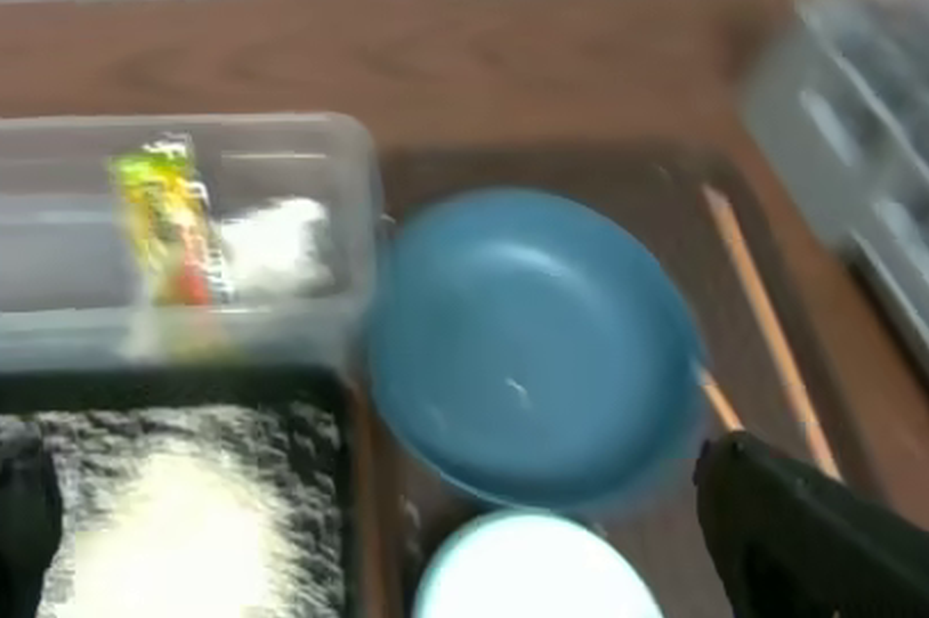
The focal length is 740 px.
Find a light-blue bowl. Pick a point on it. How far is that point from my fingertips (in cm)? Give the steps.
Where the fingertips would meet: pixel (365, 475), depth ≈ 9.5 cm
Light-blue bowl: pixel (532, 329), depth ≈ 48.4 cm
Forward = object depth - fingertip depth = 48.4 - 9.5 = 38.9 cm
Right of the fingertips ≈ 10.5 cm
Down from the fingertips ≈ 4.2 cm
Total distance = sqrt(forward^2 + right^2 + down^2) = sqrt(38.9^2 + 10.5^2 + 4.2^2) = 40.5 cm
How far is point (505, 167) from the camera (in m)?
0.558
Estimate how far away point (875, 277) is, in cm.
49.9
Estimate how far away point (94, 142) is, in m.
0.446
